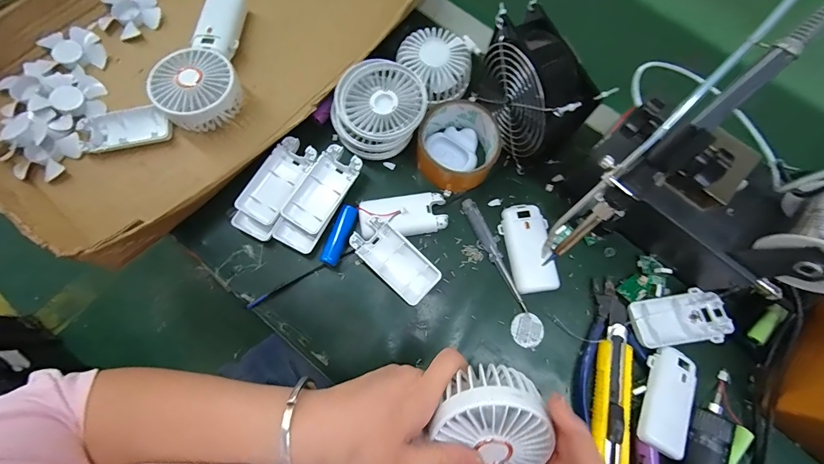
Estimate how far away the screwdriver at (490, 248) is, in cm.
37.9
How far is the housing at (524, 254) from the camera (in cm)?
37.6
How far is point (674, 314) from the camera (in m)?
0.353
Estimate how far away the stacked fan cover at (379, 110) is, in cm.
39.0
